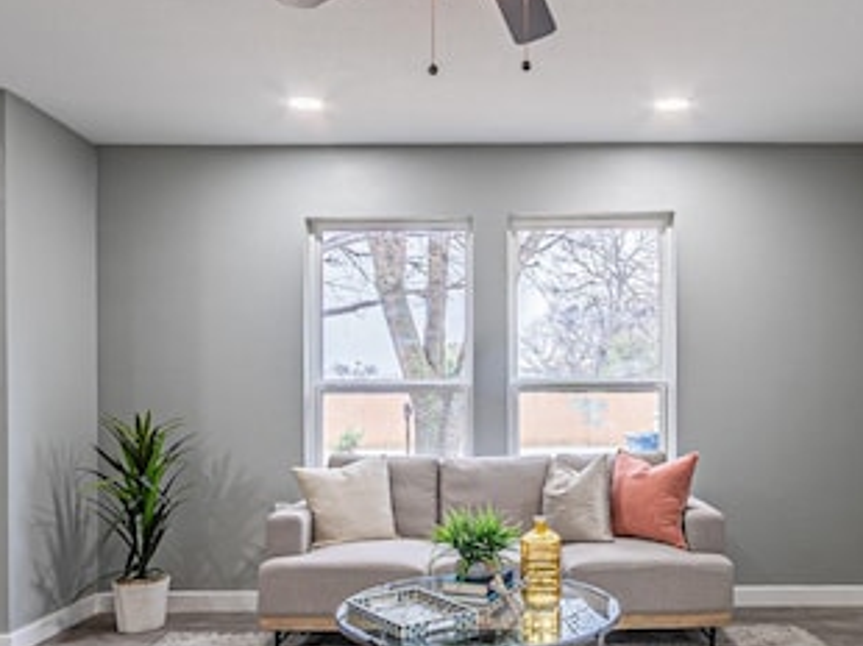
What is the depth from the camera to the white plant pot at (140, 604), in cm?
432.8
